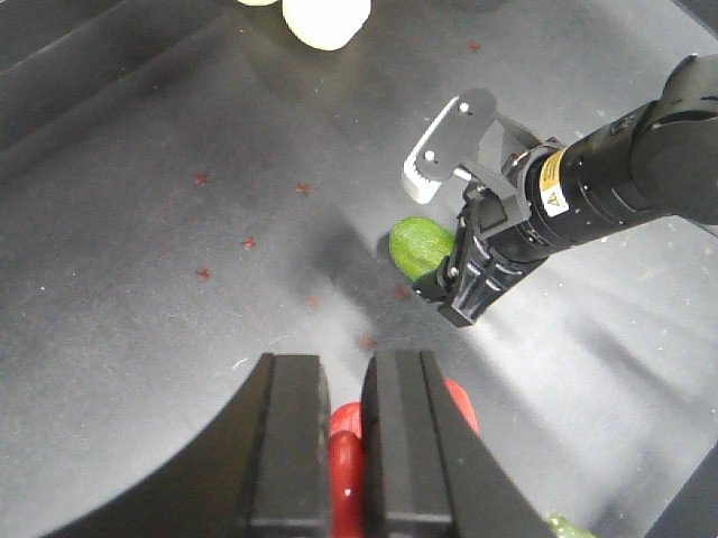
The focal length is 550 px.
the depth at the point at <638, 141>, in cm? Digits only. 26.1
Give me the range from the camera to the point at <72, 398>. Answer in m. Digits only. 0.442
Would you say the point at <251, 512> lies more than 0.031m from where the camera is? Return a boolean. true
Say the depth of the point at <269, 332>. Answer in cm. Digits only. 47.5
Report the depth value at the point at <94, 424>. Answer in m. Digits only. 0.438
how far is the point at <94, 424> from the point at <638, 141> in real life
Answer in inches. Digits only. 16.7
